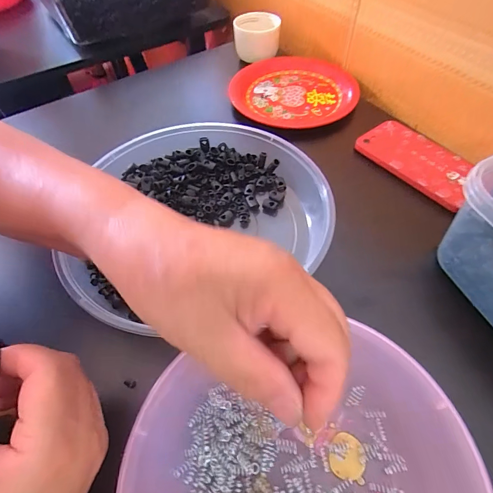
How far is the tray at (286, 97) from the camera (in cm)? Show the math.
Edge pixels: (228, 93), (360, 93)
Real span ≈ 17.3 cm
Apparent span = 360 − 228 = 132 px
Focal length ≈ 320 px
Distance from the camera = focal length × real span / apparent span = 320 × 17.3 / 132 = 41.9 cm
